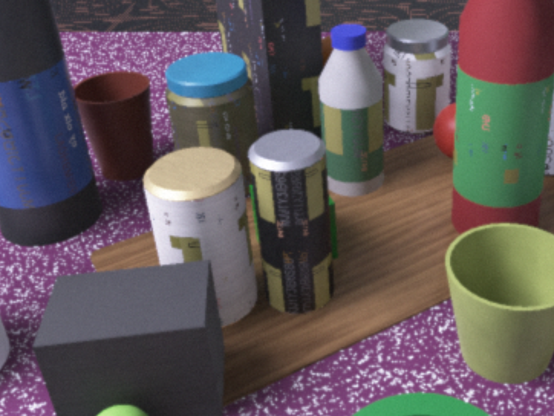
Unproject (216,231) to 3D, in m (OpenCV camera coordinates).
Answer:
(-0.039, 0.015, 0.504)

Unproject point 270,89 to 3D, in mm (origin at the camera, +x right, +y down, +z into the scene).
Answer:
(-5, -111, 675)

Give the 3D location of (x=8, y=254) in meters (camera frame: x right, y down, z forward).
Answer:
(-0.226, 0.038, 0.663)

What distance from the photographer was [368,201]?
0.673 metres

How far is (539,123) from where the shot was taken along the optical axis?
0.538 metres

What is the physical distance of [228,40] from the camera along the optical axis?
80.3 centimetres

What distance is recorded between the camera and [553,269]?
0.489 meters

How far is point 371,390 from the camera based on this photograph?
1.623ft

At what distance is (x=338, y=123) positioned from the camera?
0.642m

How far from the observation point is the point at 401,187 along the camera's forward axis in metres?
0.687

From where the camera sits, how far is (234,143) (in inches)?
25.82

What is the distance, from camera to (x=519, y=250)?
0.504 meters
